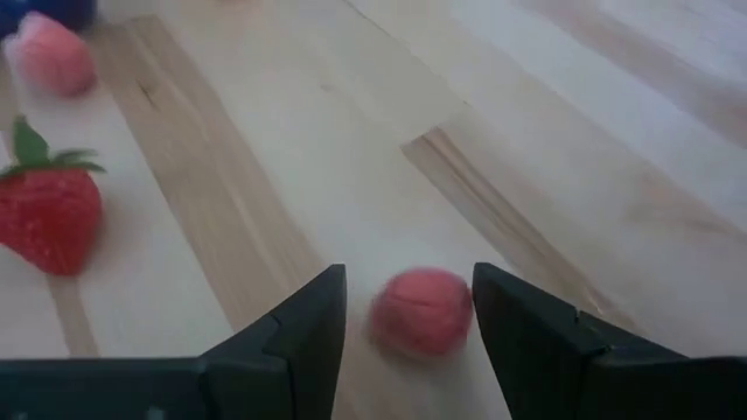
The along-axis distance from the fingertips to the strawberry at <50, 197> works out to 13 mm.
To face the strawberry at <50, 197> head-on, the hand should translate 110 mm to the left and 20 mm up.
